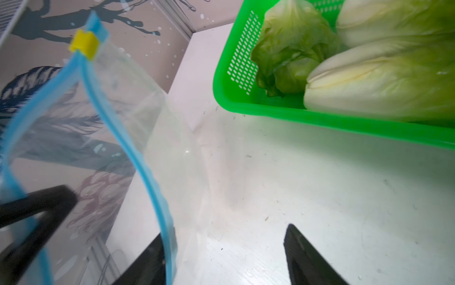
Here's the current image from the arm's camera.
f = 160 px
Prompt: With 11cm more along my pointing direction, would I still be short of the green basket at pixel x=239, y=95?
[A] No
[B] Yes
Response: B

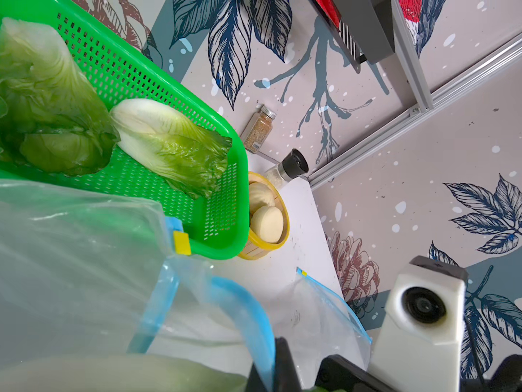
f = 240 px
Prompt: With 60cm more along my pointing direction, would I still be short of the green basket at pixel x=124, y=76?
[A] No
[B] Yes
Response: A

